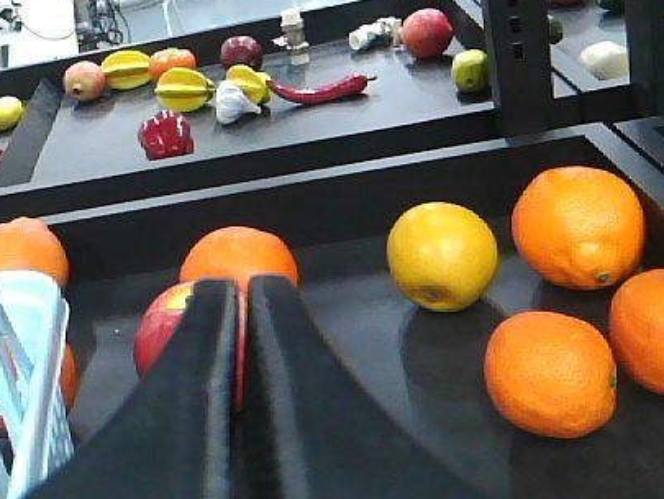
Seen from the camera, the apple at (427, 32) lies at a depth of 4.2 ft.
